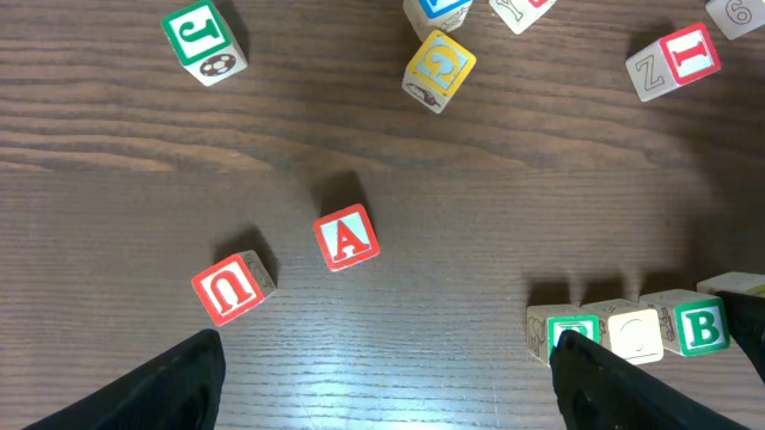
For a two-finger grasp, how wide is the cube at (439, 67)? Reply in plain English.
Answer: The cube at (439, 67) is roughly 30 mm across.
Camera-to-block at (197, 31) range? Reply in plain English.
Answer: The distance between the lens and the block at (197, 31) is 211 mm.
